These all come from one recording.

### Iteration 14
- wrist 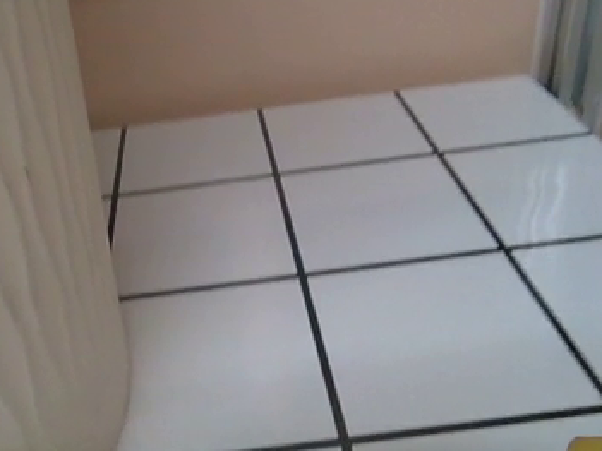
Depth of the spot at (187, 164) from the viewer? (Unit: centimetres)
43.5

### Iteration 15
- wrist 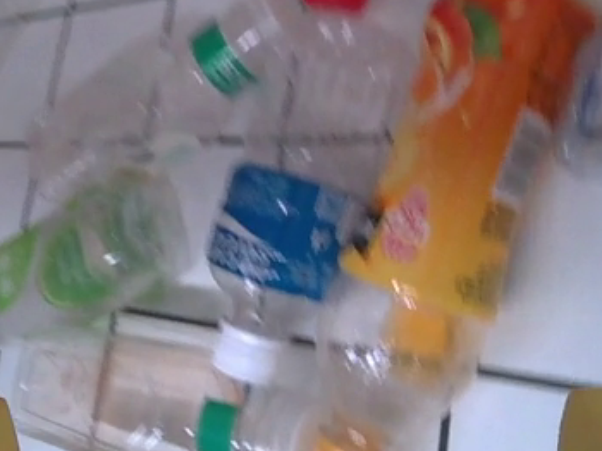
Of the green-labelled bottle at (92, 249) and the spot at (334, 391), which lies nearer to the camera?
spot at (334, 391)
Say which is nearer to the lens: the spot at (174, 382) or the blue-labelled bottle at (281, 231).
blue-labelled bottle at (281, 231)
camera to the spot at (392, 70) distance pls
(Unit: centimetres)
32.7

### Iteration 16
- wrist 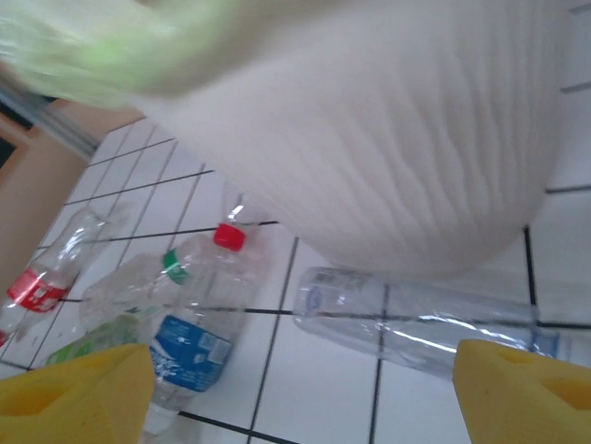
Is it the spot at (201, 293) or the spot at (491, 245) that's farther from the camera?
spot at (201, 293)
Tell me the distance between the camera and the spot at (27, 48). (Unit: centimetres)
10.7
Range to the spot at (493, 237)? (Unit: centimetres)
24.7
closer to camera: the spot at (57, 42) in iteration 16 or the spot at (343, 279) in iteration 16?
spot at (57, 42) in iteration 16
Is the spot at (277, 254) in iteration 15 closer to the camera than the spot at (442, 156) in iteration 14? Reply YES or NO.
YES.
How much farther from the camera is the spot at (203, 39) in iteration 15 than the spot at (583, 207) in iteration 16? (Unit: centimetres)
7.8
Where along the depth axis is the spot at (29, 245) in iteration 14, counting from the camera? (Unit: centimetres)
17.8
